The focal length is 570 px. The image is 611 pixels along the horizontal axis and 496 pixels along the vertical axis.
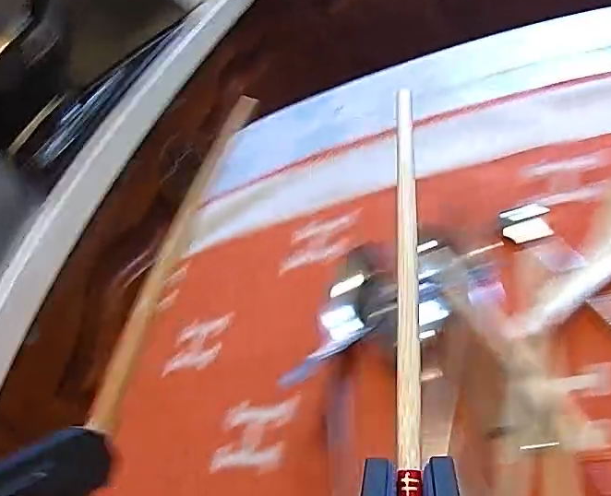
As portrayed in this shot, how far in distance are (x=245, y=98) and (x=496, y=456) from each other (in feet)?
2.526

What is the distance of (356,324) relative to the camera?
0.325 m

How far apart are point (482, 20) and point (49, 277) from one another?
77.8cm

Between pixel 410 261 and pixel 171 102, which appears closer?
pixel 410 261

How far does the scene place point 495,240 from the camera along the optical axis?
1.025ft

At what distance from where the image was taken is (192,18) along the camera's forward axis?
89.9 centimetres

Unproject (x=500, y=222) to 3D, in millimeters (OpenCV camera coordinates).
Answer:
(113, -17, 319)

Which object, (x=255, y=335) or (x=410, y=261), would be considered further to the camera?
(x=255, y=335)

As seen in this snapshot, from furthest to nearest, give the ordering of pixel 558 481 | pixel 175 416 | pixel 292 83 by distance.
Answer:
pixel 292 83, pixel 175 416, pixel 558 481

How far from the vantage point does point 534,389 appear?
0.768ft

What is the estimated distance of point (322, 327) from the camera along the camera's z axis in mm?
347

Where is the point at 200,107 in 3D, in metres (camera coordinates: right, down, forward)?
(-0.154, -0.204, 0.795)

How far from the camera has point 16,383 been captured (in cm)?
49.0

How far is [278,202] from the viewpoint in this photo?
0.485 m

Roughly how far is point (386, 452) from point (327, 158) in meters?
0.292

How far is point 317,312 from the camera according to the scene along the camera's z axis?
0.361 meters

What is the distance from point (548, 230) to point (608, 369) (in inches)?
3.80
